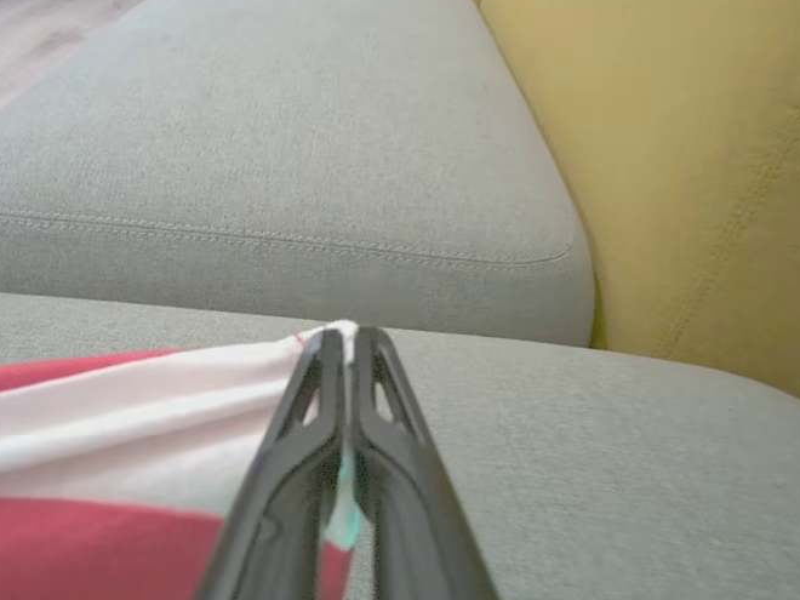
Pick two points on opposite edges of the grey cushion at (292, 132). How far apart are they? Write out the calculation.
Real span ≈ 50.6 cm
Opposite edges: (9, 106), (550, 156)
Span in pixels = √((550 - 9)² + (156 - 106)²) = 543 px
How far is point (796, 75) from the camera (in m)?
0.332
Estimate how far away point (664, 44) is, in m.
0.454
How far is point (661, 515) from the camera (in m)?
0.240
